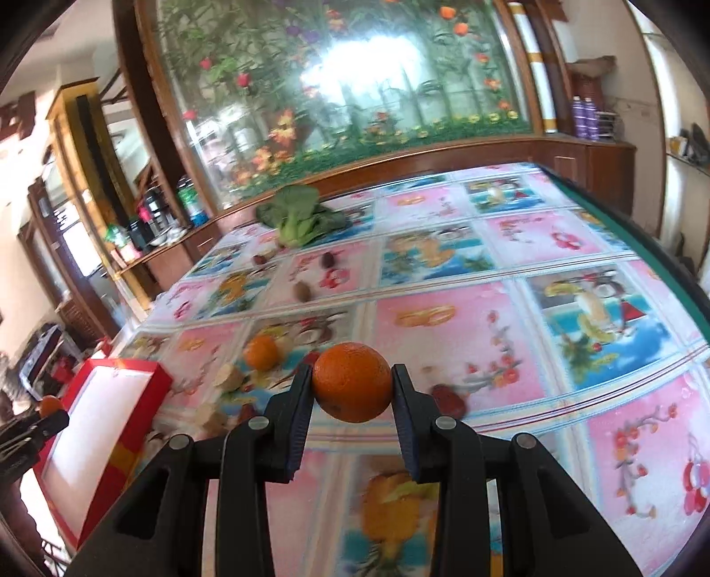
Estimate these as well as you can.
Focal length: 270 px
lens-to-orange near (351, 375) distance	0.101 m
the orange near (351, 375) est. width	0.032 m
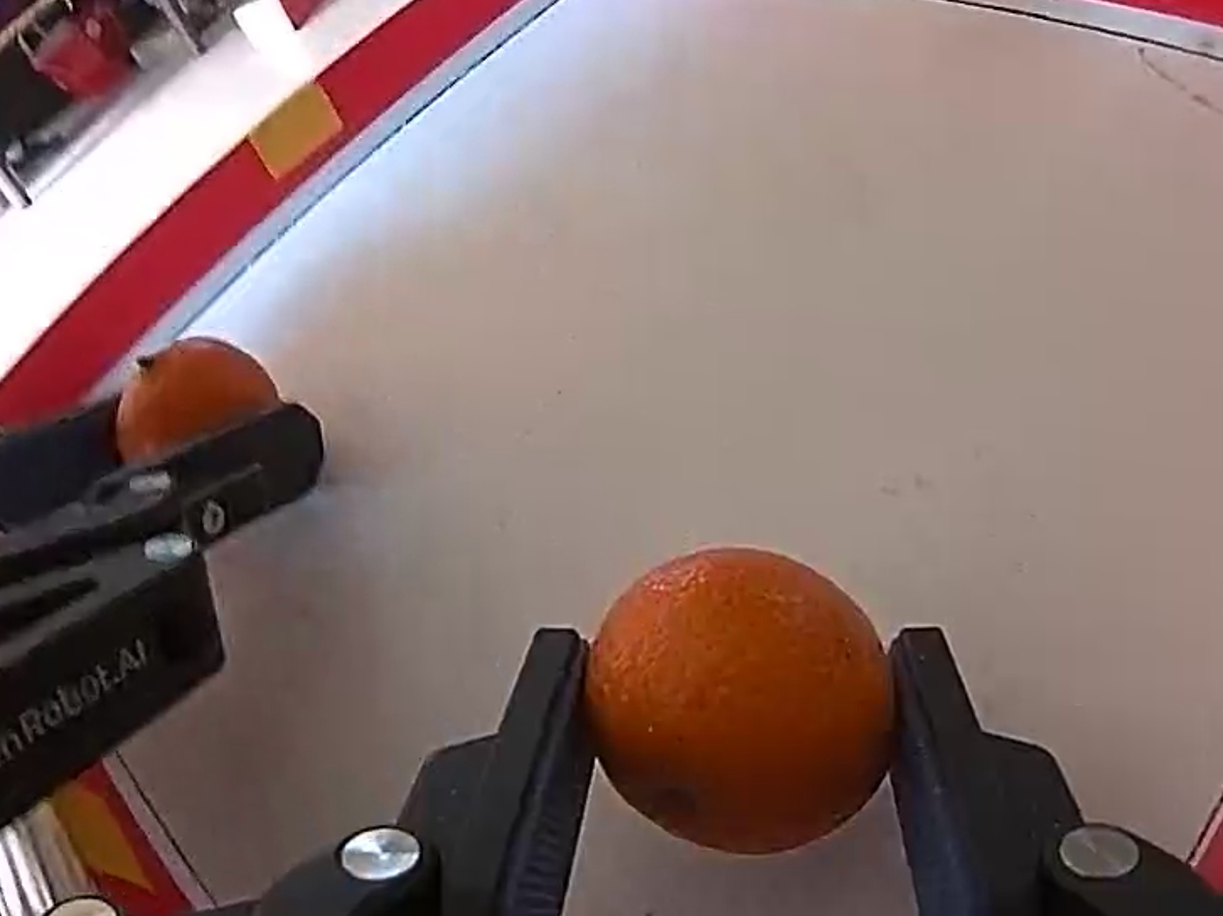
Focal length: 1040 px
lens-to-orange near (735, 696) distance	0.099 m
